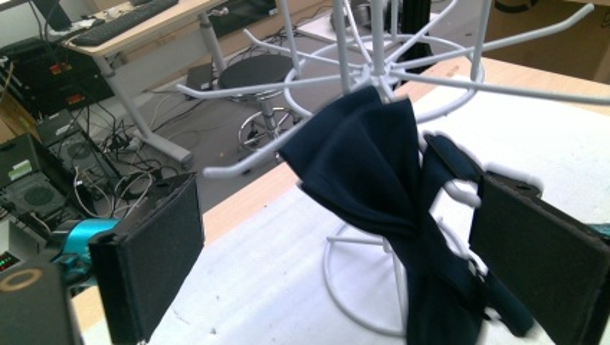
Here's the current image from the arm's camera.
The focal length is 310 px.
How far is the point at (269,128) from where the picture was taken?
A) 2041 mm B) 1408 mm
B
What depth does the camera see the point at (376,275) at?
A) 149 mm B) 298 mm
B
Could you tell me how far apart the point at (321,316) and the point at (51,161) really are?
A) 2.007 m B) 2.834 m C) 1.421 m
C
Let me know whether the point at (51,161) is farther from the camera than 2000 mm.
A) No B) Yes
A
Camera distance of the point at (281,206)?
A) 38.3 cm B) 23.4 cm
A
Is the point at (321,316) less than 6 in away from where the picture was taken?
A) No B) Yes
A
